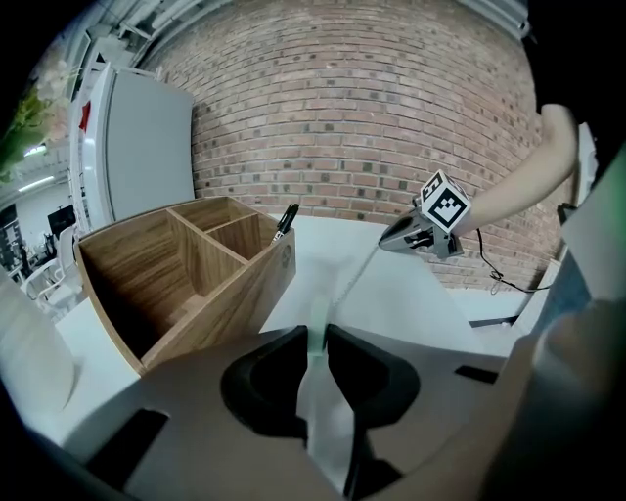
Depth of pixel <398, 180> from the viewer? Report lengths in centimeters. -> 60.2 centimeters
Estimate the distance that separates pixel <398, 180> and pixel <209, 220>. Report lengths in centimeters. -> 74.1 centimeters
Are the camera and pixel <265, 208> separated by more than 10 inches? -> yes
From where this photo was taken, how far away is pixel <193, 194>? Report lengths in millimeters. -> 719 millimeters
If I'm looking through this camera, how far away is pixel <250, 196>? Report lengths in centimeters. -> 75.3 centimeters
